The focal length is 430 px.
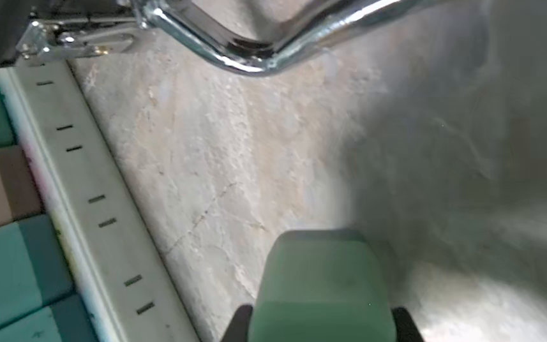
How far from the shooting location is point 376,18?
0.095m

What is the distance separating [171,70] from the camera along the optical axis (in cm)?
17.8

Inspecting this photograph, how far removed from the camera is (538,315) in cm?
9.6

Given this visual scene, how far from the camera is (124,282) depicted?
214 mm

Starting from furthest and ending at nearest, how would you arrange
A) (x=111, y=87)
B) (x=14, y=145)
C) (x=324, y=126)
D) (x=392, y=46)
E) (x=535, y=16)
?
(x=14, y=145), (x=111, y=87), (x=324, y=126), (x=392, y=46), (x=535, y=16)

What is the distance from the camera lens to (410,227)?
4.47 inches

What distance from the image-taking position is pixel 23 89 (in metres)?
0.236

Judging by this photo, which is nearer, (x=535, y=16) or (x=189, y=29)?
(x=535, y=16)

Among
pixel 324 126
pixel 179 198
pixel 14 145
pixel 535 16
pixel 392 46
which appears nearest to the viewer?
pixel 535 16

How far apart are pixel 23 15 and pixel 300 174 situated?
0.095 metres

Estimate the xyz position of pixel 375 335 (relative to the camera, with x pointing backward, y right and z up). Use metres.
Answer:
(-0.079, 0.018, -0.026)

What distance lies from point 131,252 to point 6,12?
12.1 centimetres

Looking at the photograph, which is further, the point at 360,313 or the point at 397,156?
the point at 397,156

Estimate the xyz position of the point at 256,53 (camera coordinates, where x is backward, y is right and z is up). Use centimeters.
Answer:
(-12.4, -0.4, 3.3)

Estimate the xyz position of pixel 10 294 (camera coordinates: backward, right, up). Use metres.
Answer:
(-0.216, -0.115, -0.048)

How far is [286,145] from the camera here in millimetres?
138

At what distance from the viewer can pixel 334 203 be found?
13.0 centimetres

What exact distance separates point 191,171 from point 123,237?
6.0cm

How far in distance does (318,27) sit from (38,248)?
186mm

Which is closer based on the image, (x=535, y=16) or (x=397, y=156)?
(x=535, y=16)

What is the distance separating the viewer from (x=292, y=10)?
11.8cm

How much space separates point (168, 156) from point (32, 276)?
0.087 metres

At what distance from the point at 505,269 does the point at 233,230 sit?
99 mm
